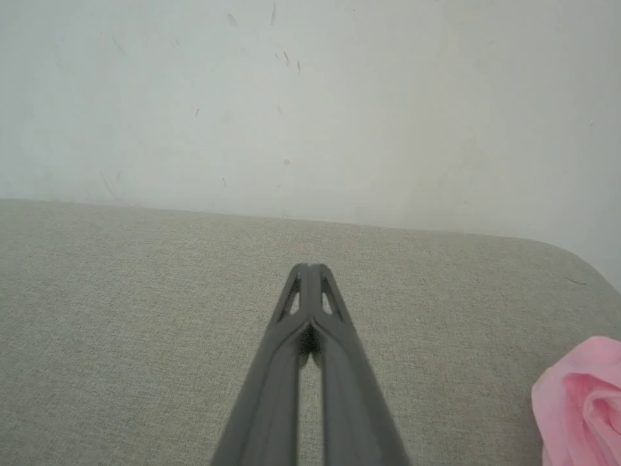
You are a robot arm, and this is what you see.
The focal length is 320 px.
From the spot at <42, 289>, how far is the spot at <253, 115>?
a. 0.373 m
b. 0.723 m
a
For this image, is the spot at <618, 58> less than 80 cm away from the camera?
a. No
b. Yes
b
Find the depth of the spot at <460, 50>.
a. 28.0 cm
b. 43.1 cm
b
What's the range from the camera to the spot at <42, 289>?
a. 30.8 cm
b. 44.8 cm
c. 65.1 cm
a
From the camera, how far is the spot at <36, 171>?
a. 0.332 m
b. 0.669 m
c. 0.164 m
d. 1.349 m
b
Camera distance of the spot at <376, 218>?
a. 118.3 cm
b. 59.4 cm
b
